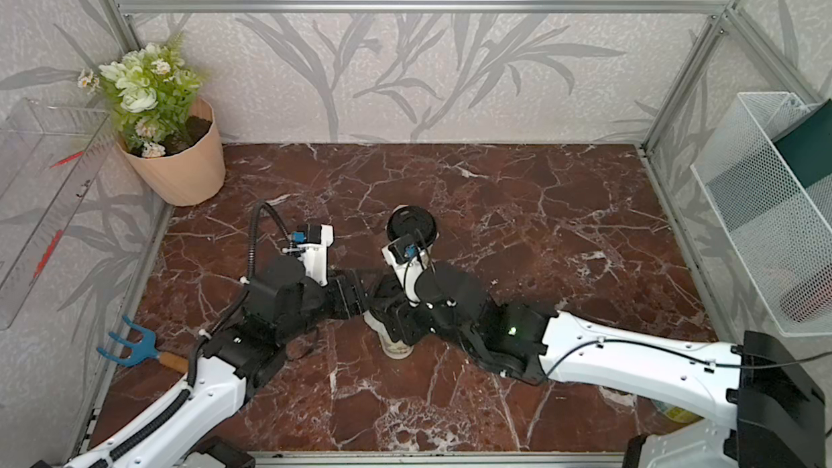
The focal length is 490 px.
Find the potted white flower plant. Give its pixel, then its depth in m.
(171, 133), 1.057 m
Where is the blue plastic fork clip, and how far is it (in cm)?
(144, 350), 90.2 cm
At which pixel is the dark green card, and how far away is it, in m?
(821, 143), 0.739 m
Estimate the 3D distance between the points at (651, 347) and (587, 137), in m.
0.868
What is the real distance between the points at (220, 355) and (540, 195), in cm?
79.3
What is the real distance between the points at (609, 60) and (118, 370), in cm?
116.6
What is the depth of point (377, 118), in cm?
121.5
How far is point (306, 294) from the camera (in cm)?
69.5
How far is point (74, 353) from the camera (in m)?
0.876
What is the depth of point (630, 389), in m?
0.494
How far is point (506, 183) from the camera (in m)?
1.164
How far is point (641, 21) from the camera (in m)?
1.025
